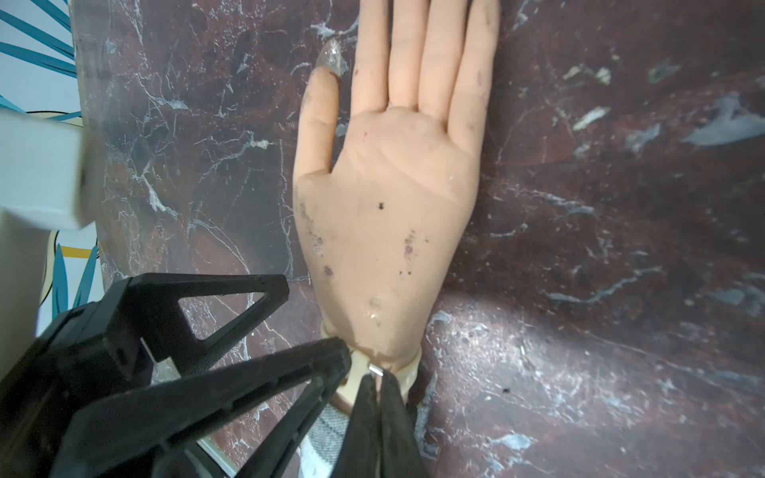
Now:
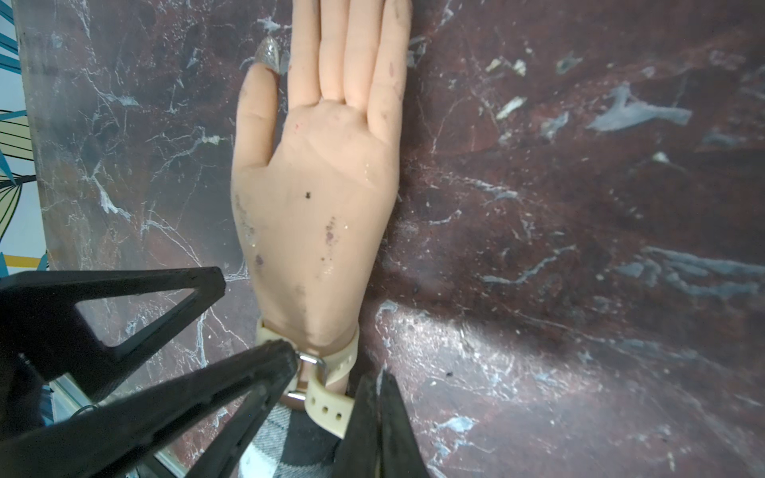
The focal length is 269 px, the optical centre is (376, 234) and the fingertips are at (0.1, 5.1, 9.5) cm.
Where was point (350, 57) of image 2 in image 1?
[429, 63]
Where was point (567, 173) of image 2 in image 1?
[655, 190]
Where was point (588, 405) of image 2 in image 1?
[668, 436]
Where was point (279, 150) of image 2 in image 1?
[344, 157]
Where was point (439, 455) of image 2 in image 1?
[491, 471]
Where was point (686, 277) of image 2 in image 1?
out of view
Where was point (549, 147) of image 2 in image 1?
[635, 161]
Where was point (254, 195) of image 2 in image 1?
[321, 204]
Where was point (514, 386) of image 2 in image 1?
[580, 408]
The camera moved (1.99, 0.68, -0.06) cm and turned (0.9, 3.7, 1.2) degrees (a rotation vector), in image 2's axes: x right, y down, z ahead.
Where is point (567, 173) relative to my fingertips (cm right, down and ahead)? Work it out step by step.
In image 1: (655, 190)
Lens distortion: small
Corrected for the turn = (655, 190) rotated by (-0.9, -3.7, -1.2) degrees = (620, 192)
Disparity in x = 620 - 567 = 53 px
Pixels from centre = 620 - 376 = 244 px
Depth = (focal length × move right - pixels from centre × move ahead) / disparity = (269 × 1.99 - 244 × (-0.06)) / 53 = (535.31 - (-14.64)) / 53 = 549.95 / 53 = 10.4 cm
Right of the camera ≈ 7.4 cm
Down from the camera ≈ -2.2 cm
From the fingertips = (right, down, depth) - fingertips = (7.4, -2.2, 10.4) - (0.1, 5.1, 9.5) = (7.3, -7.3, 0.9) cm
Between the fingers? no
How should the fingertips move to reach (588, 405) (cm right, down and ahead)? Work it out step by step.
In image 1: (668, 436)
Lens distortion: small
Corrected for the turn = (668, 436) rotated by (-0.9, -3.7, -1.2) degrees = (639, 424)
Disparity in x = 639 - 588 = 51 px
Pixels from centre = 639 - 376 = 263 px
Depth = (focal length × move right - pixels from centre × move ahead) / disparity = (269 × 1.99 - 263 × (-0.06)) / 51 = (535.31 - (-15.78)) / 51 = 551.09 / 51 = 10.8 cm
Right of the camera ≈ 8.6 cm
Down from the camera ≈ 6.4 cm
From the fingertips = (right, down, depth) - fingertips = (8.6, 6.4, 10.8) - (0.1, 5.1, 9.5) = (8.5, 1.3, 1.3) cm
Between the fingers? no
